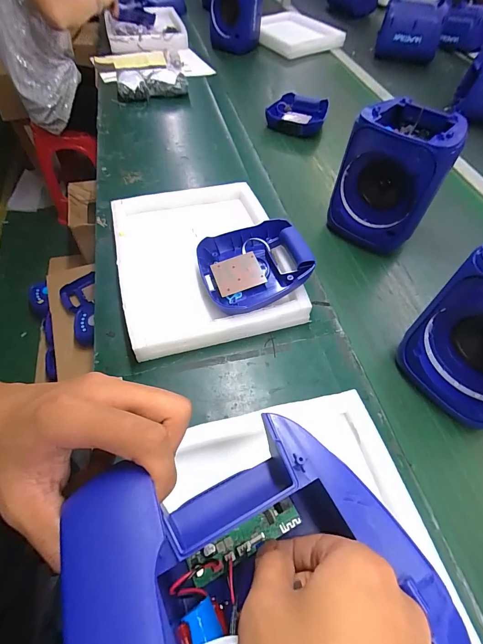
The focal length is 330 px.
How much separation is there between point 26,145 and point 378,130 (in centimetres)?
211.7

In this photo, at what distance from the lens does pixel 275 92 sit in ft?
4.34

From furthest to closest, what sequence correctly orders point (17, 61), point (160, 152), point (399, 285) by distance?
point (17, 61) → point (160, 152) → point (399, 285)

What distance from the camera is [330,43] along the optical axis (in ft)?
4.45

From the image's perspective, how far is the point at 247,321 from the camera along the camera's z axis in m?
0.50

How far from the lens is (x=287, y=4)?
5.830 feet

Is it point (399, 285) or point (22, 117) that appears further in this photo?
point (22, 117)

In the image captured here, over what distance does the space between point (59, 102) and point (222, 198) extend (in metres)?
1.06

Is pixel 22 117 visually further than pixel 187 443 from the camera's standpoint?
Yes

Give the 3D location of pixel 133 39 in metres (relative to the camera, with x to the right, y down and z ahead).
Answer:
(-0.398, -1.039, 1.200)

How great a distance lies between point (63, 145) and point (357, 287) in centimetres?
149.6

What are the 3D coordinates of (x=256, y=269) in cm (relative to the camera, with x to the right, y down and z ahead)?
(2.6, -8.8, 54.5)

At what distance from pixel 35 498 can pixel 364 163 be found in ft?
2.12

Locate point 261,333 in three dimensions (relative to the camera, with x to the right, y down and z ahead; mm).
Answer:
(33, 19, 535)

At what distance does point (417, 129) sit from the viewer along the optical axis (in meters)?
0.58

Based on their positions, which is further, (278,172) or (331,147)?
(278,172)

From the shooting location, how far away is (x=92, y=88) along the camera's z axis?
4.893ft

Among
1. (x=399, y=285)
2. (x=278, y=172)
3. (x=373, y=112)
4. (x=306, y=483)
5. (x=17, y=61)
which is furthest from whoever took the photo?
(x=17, y=61)

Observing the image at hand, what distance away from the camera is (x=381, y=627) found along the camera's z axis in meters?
0.13

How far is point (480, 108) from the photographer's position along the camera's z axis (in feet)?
3.22

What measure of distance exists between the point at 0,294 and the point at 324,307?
4.712 ft

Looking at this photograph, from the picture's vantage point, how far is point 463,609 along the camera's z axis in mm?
340

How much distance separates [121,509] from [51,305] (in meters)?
1.35
